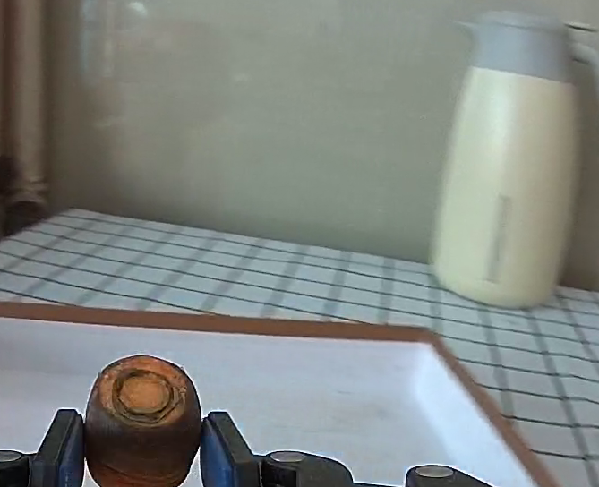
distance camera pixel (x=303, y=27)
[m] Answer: 0.74
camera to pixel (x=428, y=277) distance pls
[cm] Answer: 69
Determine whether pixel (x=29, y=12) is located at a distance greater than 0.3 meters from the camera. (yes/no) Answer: Yes
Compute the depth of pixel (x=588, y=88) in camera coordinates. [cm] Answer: 70
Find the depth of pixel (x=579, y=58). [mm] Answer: 598
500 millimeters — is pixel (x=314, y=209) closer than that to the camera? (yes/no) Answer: No
